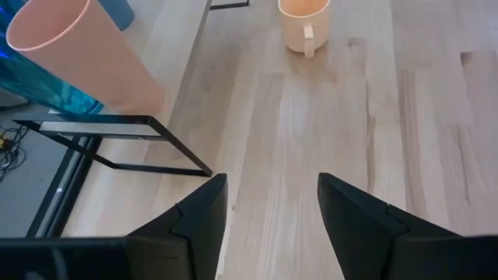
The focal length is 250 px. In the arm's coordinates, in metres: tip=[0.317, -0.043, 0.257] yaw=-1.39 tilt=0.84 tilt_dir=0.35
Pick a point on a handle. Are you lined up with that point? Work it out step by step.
Handle: at (308, 27)
Spot straight below the gripper: (295, 244)
Error right in the picture ≈ 0.049 m
Error up in the picture ≈ 0.311 m
Picture right, in the arm's axes = (cos(yaw), sin(yaw)) = (cos(-1.39), sin(-1.39)) = (0.180, -0.984)
Picture up, in the arm's axes = (-sin(yaw), cos(yaw)) = (0.984, 0.180)
Move = error right * picture right + error up * picture up = 0.049 * (0.180, -0.984) + 0.311 * (0.984, 0.180) = (0.315, 0.008) m
New position = tip + move = (0.317, -0.043) + (0.315, 0.008) = (0.632, -0.035) m
Distance to move = sqrt(0.315^2 + 0.008^2) = 0.315 m
Lined up (within 0.02 m)? 0.315 >= 0.02, so no
